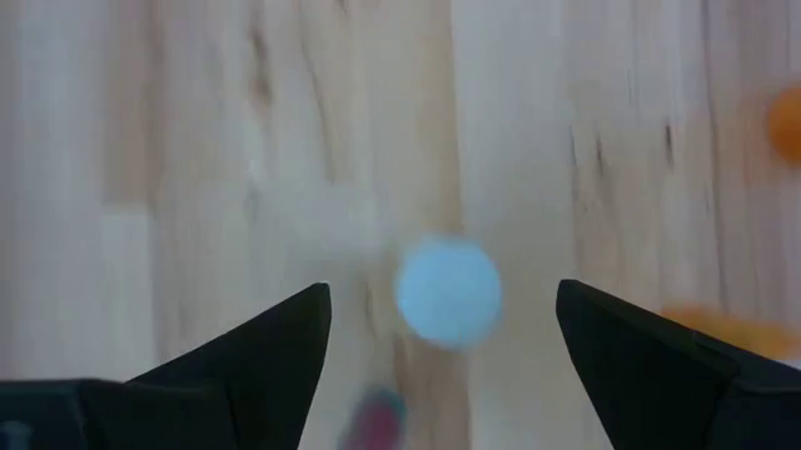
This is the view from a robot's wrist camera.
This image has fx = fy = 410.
* **range to the round white cap @ [447, 291] from gripper tips:** 8 mm
